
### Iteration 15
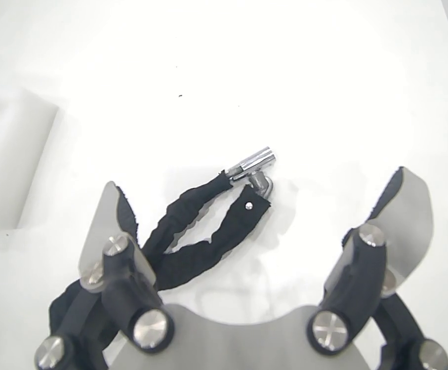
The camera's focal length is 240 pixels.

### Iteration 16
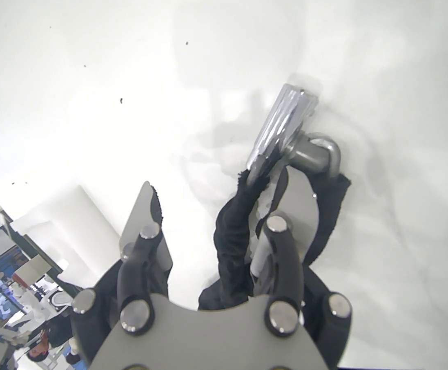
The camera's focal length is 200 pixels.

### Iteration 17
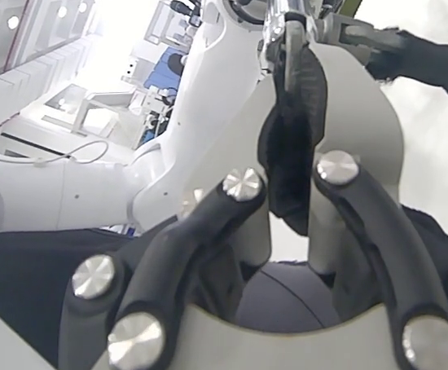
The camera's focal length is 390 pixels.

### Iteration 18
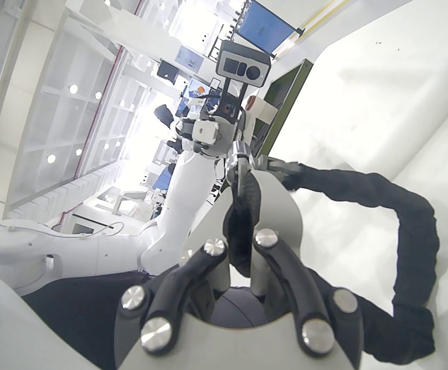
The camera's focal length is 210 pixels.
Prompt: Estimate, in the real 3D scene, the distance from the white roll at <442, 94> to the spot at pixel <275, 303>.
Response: Somewhere around 30.2 centimetres.

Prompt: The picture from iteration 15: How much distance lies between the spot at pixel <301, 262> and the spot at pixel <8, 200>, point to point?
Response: Estimated: 32.3 centimetres.

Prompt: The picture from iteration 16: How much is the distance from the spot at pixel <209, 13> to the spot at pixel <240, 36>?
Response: Straight line: 2.0 centimetres.

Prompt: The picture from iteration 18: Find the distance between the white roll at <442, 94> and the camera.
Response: The white roll at <442, 94> sits about 21.2 centimetres away.

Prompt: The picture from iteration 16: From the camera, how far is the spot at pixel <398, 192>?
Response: 10.7 centimetres from the camera.

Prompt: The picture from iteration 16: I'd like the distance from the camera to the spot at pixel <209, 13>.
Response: Somewhere near 9.6 centimetres.

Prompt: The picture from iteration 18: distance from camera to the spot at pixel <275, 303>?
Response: That's 7.9 centimetres.

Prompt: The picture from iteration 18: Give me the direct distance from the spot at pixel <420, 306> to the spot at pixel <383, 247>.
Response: Just about 8.1 centimetres.

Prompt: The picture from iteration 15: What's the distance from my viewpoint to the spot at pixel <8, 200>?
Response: Its depth is about 26.9 centimetres.

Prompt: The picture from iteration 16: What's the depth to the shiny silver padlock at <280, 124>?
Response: About 9.8 centimetres.

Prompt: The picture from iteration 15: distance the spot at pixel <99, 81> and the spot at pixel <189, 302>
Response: Estimated: 28.0 centimetres.

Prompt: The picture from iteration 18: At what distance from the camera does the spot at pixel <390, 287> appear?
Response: That's 21.4 centimetres.

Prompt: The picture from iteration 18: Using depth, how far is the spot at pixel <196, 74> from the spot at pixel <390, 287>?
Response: I get 523.0 centimetres.

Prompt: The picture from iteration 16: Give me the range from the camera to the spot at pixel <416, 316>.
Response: It's about 14.5 centimetres away.

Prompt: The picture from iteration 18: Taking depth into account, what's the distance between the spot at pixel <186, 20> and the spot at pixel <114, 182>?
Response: They're about 524.4 centimetres apart.

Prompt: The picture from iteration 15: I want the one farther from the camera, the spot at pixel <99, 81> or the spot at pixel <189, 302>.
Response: Looks like the spot at pixel <99, 81>.

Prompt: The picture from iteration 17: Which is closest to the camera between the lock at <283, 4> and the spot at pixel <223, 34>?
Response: The lock at <283, 4> is closer.

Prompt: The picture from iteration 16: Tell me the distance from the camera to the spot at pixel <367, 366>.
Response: 20.4 centimetres or so.

